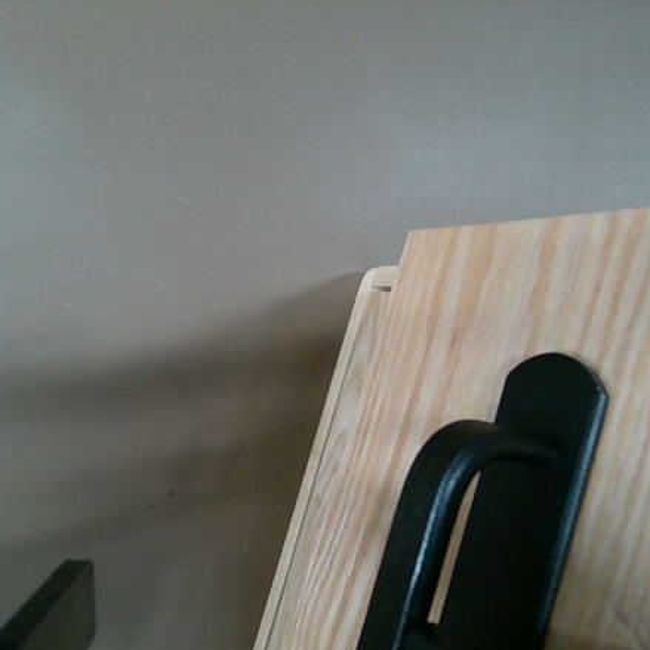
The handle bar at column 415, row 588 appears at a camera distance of 13 cm.
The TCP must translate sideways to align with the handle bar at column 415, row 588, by 4 cm right.
